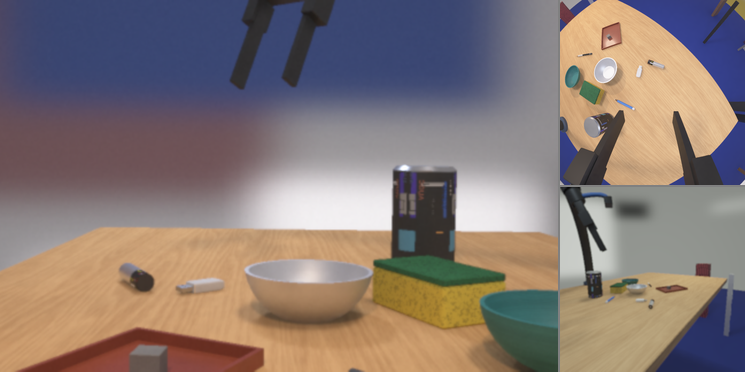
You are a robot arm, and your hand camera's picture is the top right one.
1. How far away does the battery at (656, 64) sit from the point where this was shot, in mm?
346 millimeters
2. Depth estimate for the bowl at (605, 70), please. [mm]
360 millimeters
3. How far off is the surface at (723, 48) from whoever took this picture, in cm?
134.2 centimeters
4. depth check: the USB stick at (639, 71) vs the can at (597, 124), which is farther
The USB stick
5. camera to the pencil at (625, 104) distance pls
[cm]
34.3 centimeters
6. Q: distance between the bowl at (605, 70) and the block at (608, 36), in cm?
17.0 centimeters
